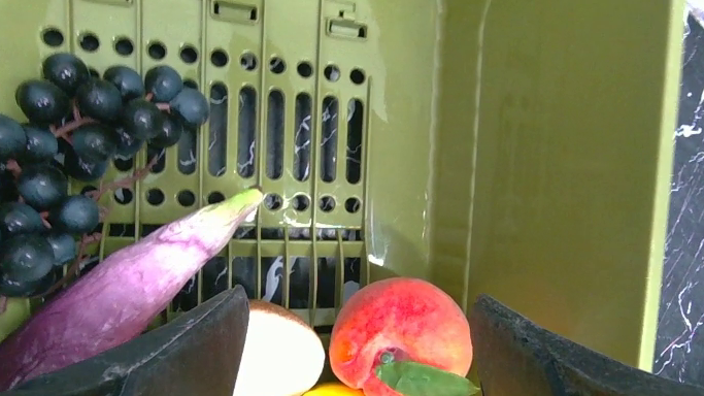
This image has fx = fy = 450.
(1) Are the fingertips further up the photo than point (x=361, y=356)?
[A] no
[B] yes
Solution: [B]
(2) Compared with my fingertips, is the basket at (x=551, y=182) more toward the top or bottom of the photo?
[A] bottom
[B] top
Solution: [B]
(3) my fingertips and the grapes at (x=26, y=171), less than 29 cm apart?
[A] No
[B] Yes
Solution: [B]
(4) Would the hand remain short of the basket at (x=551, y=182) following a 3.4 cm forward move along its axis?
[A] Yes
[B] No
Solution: [A]
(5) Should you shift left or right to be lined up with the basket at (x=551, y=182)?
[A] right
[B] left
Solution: [A]
